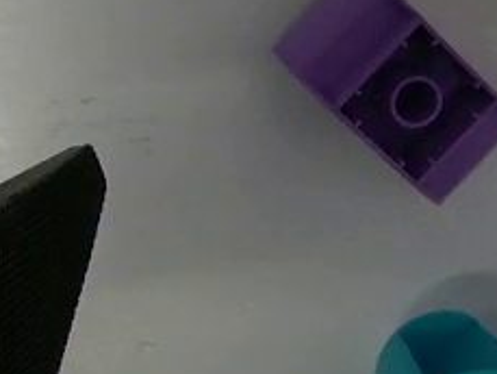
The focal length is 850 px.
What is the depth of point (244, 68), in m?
0.214
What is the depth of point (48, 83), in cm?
20.4
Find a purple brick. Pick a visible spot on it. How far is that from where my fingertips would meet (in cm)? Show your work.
Where the fingertips would meet: at (320, 163), depth ≈ 14.9 cm
Purple brick: at (361, 46), depth ≈ 19.8 cm
Forward = object depth − fingertip depth = 19.8 − 14.9 = 4.9 cm
Right of the fingertips ≈ 0.7 cm
Down from the fingertips ≈ -2.1 cm
Distance = √(forward² + right² + down²) = √(4.9² + 0.7² + (-2.1)²) = 5.4 cm
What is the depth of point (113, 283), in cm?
22.0
